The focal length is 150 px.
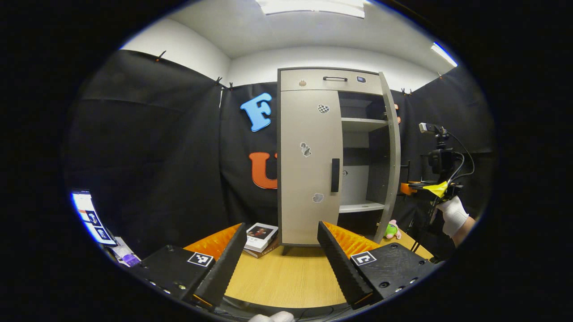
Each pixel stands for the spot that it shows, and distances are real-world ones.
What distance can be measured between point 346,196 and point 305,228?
15.47 inches

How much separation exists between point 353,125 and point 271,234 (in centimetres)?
83.3

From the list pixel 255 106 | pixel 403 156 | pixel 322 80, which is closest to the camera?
pixel 322 80

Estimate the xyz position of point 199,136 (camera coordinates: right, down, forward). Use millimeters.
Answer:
(-611, -220, 895)

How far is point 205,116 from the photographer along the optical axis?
0.924 m

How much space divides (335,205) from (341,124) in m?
0.388

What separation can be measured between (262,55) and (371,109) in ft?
5.521

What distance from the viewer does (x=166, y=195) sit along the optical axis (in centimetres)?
63.2

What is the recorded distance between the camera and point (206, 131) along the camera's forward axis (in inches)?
37.32

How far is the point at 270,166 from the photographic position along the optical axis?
3.668 feet

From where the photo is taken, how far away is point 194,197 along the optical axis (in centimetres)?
83.5

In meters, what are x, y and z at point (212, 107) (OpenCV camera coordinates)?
(-0.582, -0.515, 0.978)

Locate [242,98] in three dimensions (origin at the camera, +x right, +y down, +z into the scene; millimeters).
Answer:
(-366, -657, 1113)

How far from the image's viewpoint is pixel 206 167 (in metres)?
0.966

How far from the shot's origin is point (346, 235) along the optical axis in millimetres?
112

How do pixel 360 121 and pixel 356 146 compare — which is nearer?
pixel 360 121

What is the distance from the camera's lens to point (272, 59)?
1.368m

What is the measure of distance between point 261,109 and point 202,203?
0.959m

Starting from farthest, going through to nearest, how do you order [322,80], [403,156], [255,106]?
1. [255,106]
2. [403,156]
3. [322,80]

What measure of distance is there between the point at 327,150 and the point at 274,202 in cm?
75.9

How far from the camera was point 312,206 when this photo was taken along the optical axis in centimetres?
57.0

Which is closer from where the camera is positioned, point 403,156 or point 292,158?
point 292,158

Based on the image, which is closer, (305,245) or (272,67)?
(305,245)
